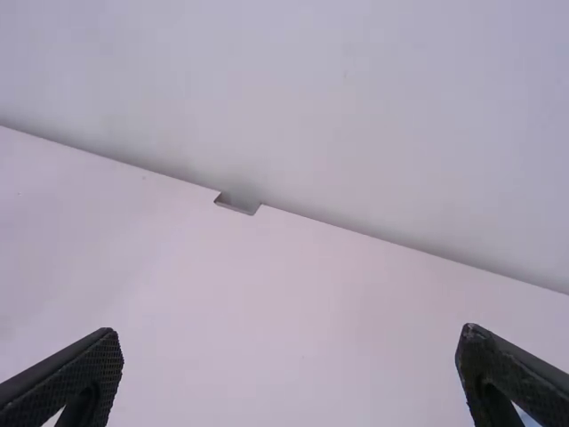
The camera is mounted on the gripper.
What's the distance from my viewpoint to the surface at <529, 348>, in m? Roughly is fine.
The camera is 0.37 m from the surface at <529, 348>.
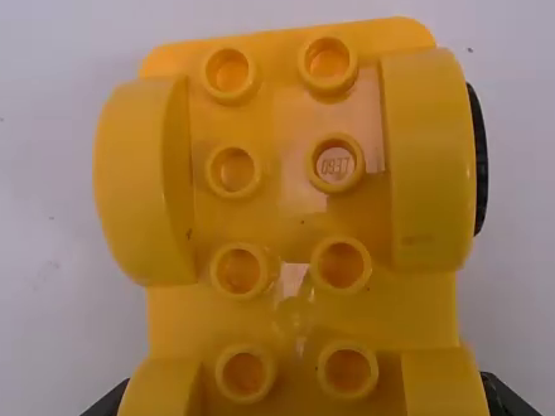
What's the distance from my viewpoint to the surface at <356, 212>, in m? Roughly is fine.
The camera is 0.08 m from the surface at <356, 212>.
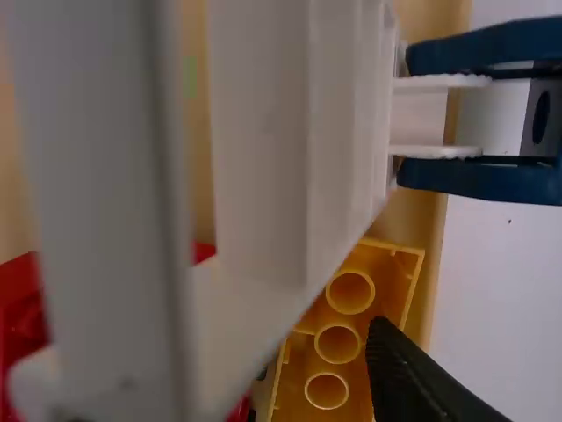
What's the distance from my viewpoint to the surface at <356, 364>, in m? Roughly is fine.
The camera is 0.09 m from the surface at <356, 364>.
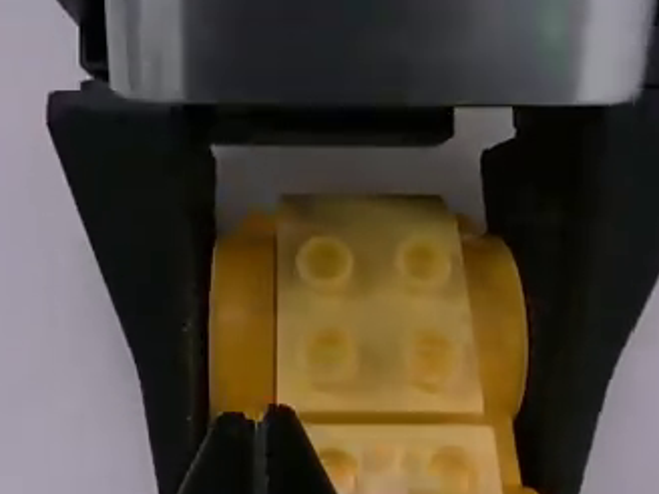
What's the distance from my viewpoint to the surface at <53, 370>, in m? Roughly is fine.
The camera is 0.16 m from the surface at <53, 370>.
